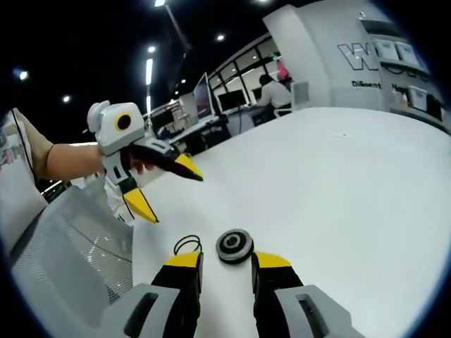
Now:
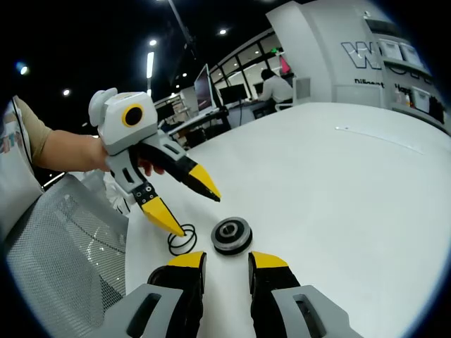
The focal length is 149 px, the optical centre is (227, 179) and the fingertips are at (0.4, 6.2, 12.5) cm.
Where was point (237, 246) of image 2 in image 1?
[240, 256]
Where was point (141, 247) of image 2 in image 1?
[148, 256]
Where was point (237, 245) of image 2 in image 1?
[240, 255]
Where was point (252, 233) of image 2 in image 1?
[253, 243]
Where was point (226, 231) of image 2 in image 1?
[230, 242]
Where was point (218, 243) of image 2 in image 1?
[222, 254]
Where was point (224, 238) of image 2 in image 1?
[228, 249]
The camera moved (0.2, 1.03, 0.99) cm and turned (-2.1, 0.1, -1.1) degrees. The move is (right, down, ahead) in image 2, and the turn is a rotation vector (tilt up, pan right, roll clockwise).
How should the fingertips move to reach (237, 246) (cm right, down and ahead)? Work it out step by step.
Match in image 1: (240, 256)
Lens distortion: small
Corrected for the turn = (240, 256) rotated by (2.1, -0.1, 1.1) degrees = (238, 249)
Parallax in y = 249 - 246 = 3 px, too small to triangulate
Depth by eye ~ 13.1 cm
Right of the camera ~ 0.9 cm
Down from the camera ~ 6.4 cm
Offset = (right, down, depth) - fingertips = (0.9, 6.4, 13.1) - (0.4, 6.2, 12.5) = (0.5, 0.2, 0.6) cm
Between the fingers? maybe
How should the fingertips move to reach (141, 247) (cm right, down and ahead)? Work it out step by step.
Match in image 1: (148, 256)
Lens distortion: too large to triangulate
Depth by eye ~ 18.6 cm
Right of the camera ~ -13.4 cm
Down from the camera ~ 10.6 cm
Offset = (right, down, depth) - fingertips = (-13.4, 10.6, 18.6) - (0.4, 6.2, 12.5) = (-13.8, 4.4, 6.1) cm
Between the fingers? no
